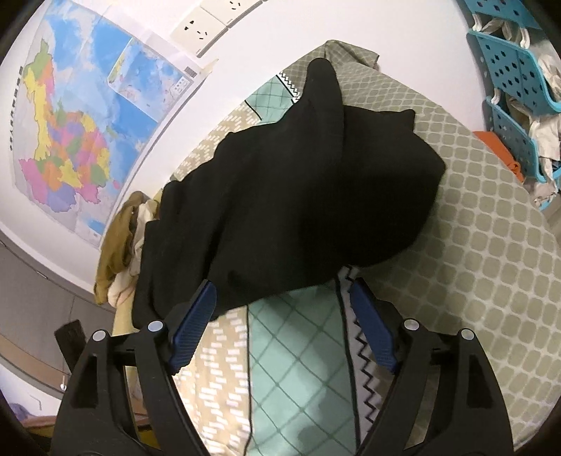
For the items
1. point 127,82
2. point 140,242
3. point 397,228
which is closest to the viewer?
point 397,228

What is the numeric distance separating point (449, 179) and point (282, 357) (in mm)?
155

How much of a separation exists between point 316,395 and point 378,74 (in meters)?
0.307

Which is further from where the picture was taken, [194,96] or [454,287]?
[194,96]

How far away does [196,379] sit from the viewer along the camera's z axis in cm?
16.3

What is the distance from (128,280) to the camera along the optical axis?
1.459ft

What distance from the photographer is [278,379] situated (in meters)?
0.118

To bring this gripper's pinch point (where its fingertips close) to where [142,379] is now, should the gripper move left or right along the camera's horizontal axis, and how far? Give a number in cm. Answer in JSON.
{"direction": "left", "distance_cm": 4.4}

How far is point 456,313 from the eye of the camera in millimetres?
71

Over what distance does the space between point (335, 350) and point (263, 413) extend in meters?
0.074

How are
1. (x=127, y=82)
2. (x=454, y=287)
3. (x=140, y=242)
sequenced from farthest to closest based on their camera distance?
(x=140, y=242) > (x=127, y=82) > (x=454, y=287)

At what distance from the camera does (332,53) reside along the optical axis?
0.297 meters

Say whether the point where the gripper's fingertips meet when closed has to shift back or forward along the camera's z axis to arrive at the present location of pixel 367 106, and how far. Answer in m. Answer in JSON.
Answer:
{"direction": "forward", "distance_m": 0.052}

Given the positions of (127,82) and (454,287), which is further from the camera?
(127,82)

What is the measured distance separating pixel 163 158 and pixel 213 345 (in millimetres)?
469

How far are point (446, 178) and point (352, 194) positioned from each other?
0.064 m

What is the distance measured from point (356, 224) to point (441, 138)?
94 mm

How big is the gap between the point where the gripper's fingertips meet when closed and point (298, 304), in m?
0.020

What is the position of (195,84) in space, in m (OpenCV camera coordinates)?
(-0.172, -0.289, 0.341)

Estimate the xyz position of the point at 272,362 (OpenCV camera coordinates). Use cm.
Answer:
(-0.6, 9.2, 12.9)

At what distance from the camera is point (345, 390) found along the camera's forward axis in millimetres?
89

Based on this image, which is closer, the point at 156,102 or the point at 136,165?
the point at 156,102

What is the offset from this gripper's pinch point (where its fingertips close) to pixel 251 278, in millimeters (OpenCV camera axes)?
(-21, -3, 10)

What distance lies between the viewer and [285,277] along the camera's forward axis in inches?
5.01

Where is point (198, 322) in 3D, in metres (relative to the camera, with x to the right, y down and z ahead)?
(-0.038, 0.044, 0.088)

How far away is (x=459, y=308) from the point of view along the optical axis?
0.071m

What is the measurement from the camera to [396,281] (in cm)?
10.2
